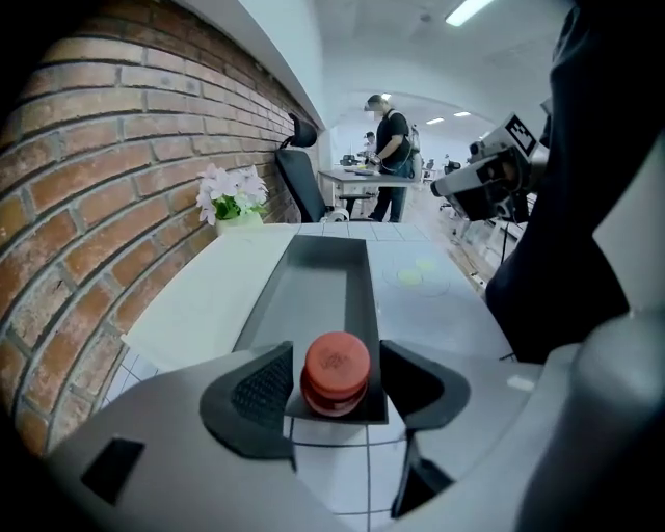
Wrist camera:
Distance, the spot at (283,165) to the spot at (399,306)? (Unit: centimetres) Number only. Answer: 75.3
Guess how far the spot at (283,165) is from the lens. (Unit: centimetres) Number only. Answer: 63.8
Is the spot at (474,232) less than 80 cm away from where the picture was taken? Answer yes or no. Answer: no
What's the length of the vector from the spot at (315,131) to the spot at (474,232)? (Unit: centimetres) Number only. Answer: 256.2
